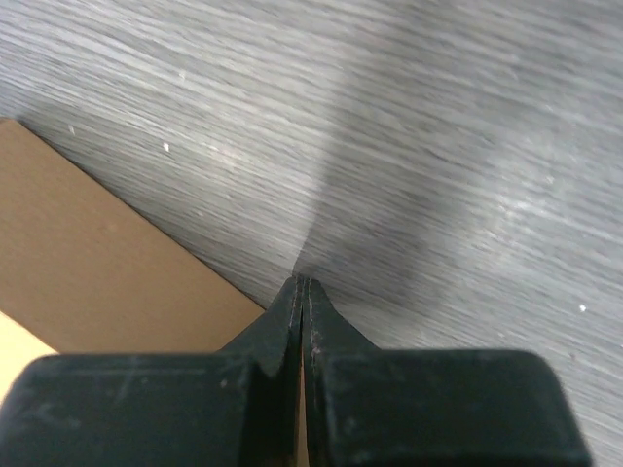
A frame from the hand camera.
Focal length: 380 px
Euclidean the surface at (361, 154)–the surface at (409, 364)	9.5cm
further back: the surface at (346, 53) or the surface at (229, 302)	The surface at (229, 302)
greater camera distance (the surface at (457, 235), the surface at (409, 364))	The surface at (457, 235)
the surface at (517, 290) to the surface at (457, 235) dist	2.8cm
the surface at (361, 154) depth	12.0cm
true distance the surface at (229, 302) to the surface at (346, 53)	10.1cm
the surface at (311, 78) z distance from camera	11.4cm
